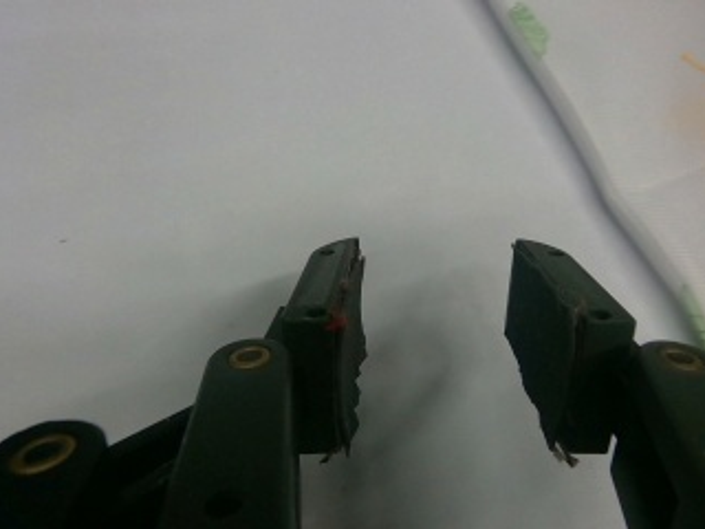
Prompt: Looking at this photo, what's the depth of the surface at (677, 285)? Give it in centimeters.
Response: Around 14.0 cm

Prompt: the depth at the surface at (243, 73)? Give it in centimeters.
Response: Around 17.0 cm

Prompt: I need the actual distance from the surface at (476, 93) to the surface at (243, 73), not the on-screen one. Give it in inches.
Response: Around 3.3 in

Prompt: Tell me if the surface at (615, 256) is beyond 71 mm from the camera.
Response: Yes

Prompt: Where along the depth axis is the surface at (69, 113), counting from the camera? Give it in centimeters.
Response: Around 15.9 cm

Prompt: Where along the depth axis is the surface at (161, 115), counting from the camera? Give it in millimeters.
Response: Around 160 mm

